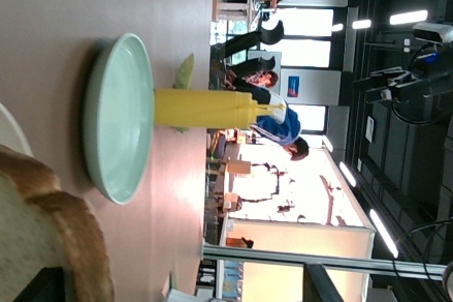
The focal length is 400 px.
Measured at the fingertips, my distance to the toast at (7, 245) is 8 centimeters.
